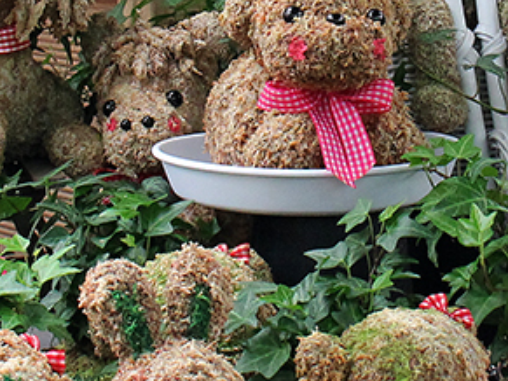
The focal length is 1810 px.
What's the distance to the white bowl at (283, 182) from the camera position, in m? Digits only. 1.65
